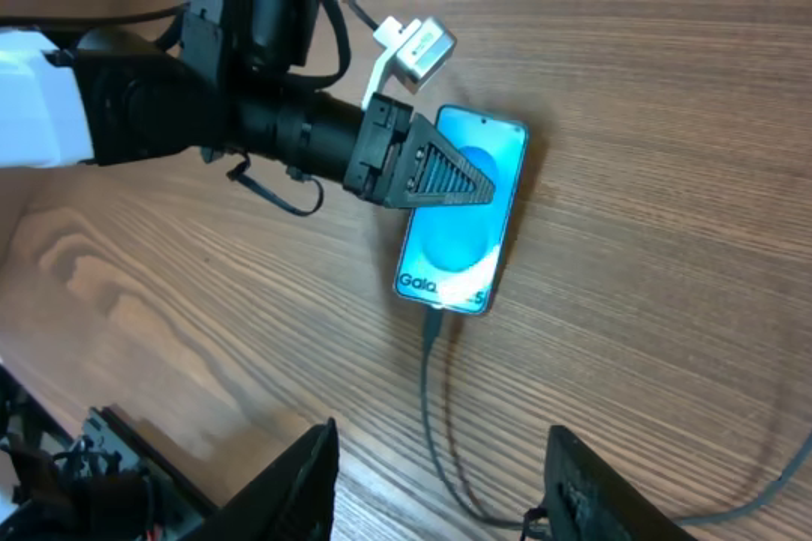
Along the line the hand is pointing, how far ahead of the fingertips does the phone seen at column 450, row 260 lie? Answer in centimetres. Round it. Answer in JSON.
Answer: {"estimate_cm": 25}
